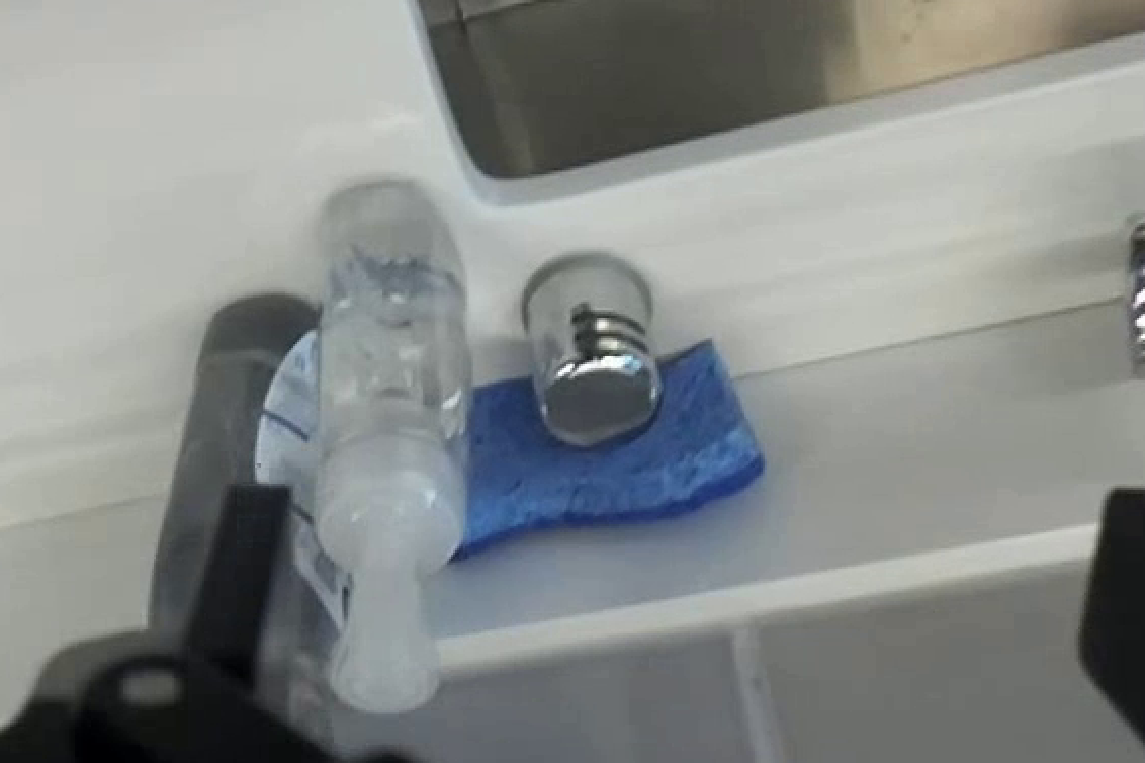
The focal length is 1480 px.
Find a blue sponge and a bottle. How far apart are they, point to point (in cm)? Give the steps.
Blue sponge: pixel (547, 484), depth: about 48.7 cm
Bottle: pixel (393, 332), depth: about 45.3 cm
Gap across the image: about 7.0 cm
Depth gap = 48.7 - 45.3 = 3.4 cm
Total distance = sqrt(gap across the image^2 + depth gap^2) = sqrt(7.0^2 + 3.4^2) = 7.8 cm
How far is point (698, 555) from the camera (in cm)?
47.5
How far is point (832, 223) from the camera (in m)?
0.497
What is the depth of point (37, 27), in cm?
46.0
